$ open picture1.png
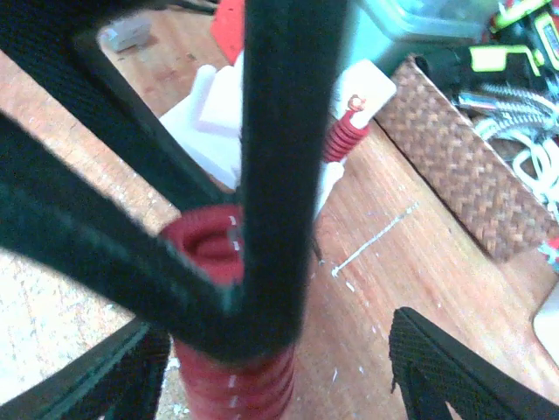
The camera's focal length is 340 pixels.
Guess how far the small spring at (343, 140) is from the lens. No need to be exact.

0.32 metres.

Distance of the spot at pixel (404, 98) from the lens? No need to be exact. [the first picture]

0.41 metres.

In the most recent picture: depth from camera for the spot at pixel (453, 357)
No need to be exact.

0.06 metres.

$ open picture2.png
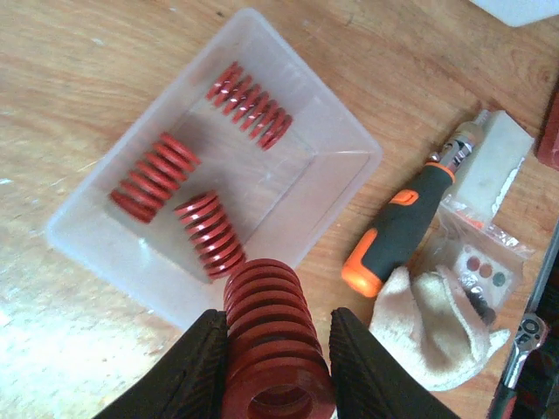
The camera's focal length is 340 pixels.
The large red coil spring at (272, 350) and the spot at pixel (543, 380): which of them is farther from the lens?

The spot at pixel (543, 380).

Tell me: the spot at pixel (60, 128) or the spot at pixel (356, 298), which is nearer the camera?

The spot at pixel (60, 128).

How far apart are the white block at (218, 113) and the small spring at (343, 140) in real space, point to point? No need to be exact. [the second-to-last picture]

0.12 metres.

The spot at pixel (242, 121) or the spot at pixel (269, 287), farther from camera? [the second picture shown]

The spot at pixel (242, 121).

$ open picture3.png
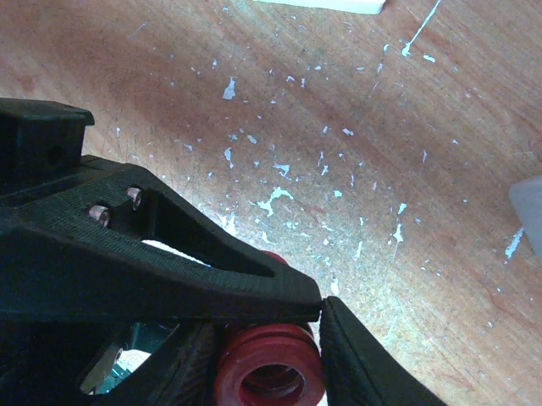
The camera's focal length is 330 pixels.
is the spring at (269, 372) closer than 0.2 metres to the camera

Yes.

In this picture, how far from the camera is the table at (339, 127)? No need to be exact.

0.26 metres.

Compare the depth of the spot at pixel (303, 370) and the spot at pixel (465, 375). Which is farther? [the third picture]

The spot at pixel (465, 375).

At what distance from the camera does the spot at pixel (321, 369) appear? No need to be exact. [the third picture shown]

0.08 metres.

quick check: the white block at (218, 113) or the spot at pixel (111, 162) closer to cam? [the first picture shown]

The spot at pixel (111, 162).

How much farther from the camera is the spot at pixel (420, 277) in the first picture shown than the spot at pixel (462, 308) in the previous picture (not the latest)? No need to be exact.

0.11 metres.

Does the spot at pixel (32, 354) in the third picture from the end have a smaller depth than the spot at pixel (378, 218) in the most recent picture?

Yes.

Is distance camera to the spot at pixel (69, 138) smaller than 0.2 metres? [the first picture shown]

No.

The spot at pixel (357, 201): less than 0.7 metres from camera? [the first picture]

Yes.

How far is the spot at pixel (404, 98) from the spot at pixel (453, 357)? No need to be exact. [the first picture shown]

0.40 metres.

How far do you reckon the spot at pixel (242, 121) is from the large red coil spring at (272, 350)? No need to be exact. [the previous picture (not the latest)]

0.18 metres.

